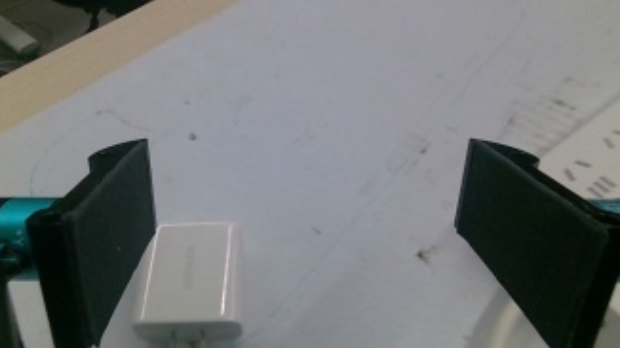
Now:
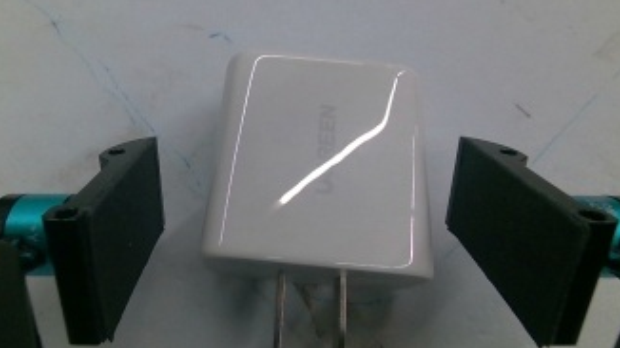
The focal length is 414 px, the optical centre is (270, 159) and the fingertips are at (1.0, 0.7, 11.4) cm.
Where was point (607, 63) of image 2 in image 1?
[365, 196]
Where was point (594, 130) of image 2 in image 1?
[355, 236]
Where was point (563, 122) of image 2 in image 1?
[339, 234]
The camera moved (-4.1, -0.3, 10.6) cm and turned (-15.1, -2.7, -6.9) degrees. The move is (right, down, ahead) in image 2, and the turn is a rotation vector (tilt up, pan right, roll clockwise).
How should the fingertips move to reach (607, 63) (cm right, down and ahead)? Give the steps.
Same point in image 1: (365, 196)
Lens distortion: small
With the camera's turn undone = (365, 196) rotated by (15.1, 2.7, 6.9) degrees = (388, 99)
Parallax in x = 388 - 607 = -219 px
Pixels from centre = 388 - 270 = 118 px
Depth = (focal length · move right - pixels from centre · move ahead) / parallax = (414 · (-4.1) - 118 · 10.6) / (-219) = (-1697.4 - 1250.8) / (-219) = -2948.2 / (-219) = 13.5 cm
Right of the camera = (x - centre x) · depth / focal length = (607 - 270) · 13.5 / 414 = 11.0 cm
Down from the camera = (y - centre y) · depth / focal length = (63 - 159) · 13.5 / 414 = -3.1 cm
Offset = (right, down, depth) - fingertips = (11.0, -3.1, 13.5) - (1.0, 0.7, 11.4) = (10.0, -3.8, 2.1) cm
Would closing now pinch that exact spot? no
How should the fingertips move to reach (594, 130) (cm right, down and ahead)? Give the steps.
Same point in image 1: (355, 236)
Lens distortion: small
With the camera's turn undone = (355, 236) rotated by (15.1, 2.7, 6.9) degrees = (371, 137)
Parallax in x = 371 - 594 = -223 px
Pixels from centre = 371 - 270 = 101 px
Depth = (focal length · move right - pixels from centre · move ahead) / parallax = (414 · (-4.1) - 101 · 10.6) / (-223) = (-1697.4 - 1070.6) / (-223) = -2768 / (-223) = 12.4 cm
Right of the camera = (x - centre x) · depth / focal length = (594 - 270) · 12.4 / 414 = 9.7 cm
Down from the camera = (y - centre y) · depth / focal length = (130 - 159) · 12.4 / 414 = -0.9 cm
Offset = (right, down, depth) - fingertips = (9.7, -0.9, 12.4) - (1.0, 0.7, 11.4) = (8.7, -1.6, 1.0) cm
Would closing now pinch that exact spot? no
